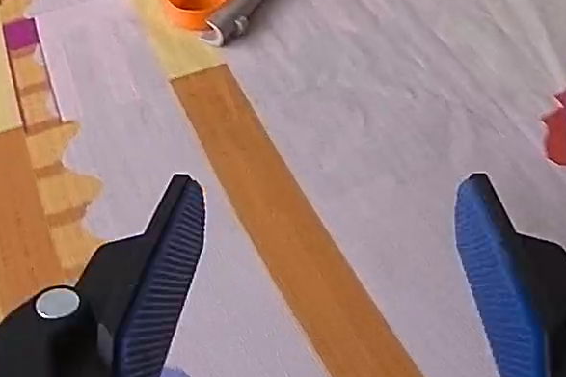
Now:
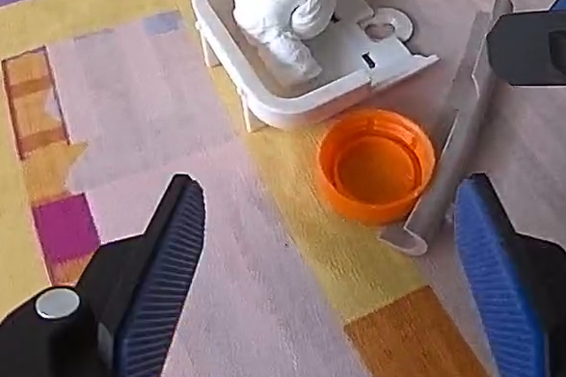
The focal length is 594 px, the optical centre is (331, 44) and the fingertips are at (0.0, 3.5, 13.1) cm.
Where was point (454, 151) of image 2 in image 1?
out of view
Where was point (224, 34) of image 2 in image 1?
out of view
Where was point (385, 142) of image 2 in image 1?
out of view
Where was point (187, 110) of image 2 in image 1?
out of view
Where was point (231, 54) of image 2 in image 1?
out of view
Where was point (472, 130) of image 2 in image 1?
out of view
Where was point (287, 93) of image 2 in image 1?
out of view
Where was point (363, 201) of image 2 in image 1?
[185, 10]
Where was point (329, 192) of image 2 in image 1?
[172, 11]
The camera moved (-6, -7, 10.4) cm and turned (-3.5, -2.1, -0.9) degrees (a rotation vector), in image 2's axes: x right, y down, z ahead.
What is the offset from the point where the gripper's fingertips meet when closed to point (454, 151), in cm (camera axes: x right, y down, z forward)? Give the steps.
Match in image 1: out of view, so can't triangulate
Depth by eye ≈ 16.2 cm
Right of the camera = (x - centre x) × depth / focal length = (454 - 331) × 16.2 / 594 = 3.4 cm
Down from the camera = (y - centre y) × depth / focal length = (151 - 44) × 16.2 / 594 = 2.9 cm
From the fingertips = (right, down, depth) - fingertips = (3.4, 2.9, 16.2) - (0.0, 3.5, 13.1) = (3.4, -0.6, 3.1) cm
Between the fingers? no
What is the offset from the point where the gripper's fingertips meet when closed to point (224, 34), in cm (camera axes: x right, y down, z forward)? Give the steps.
Match in image 1: out of view, so can't triangulate
Depth by eye ≈ 16.0 cm
Right of the camera = (x - centre x) × depth / focal length = (224 - 331) × 16.0 / 594 = -2.9 cm
Down from the camera = (y - centre y) × depth / focal length = (34 - 44) × 16.0 / 594 = -0.3 cm
From the fingertips = (right, down, depth) - fingertips = (-2.9, -0.3, 16.0) - (0.0, 3.5, 13.1) = (-2.9, -3.8, 2.9) cm
Between the fingers? no
